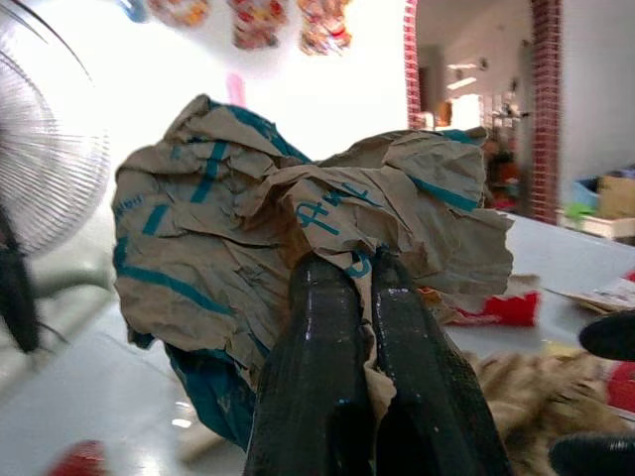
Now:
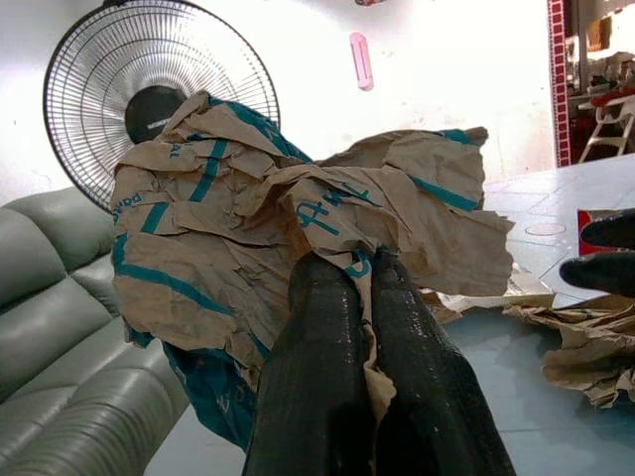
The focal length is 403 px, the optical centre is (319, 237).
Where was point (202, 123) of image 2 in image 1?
moved
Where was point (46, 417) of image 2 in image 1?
out of view
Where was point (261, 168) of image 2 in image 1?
moved
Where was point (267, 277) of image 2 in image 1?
moved
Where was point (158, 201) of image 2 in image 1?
moved
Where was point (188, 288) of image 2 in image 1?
on the gripper
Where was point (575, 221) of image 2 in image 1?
hidden
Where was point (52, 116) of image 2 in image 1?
out of view
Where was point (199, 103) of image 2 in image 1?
moved
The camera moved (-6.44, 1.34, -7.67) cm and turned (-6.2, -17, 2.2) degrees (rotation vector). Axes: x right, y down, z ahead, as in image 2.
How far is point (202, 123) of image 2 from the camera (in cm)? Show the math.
Same point in image 1: it moved, so can't triangulate
Estimated depth ≈ 13.9 cm
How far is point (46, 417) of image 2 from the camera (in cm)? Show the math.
Same point in image 1: out of view, so can't triangulate
Estimated depth ≈ 93.5 cm
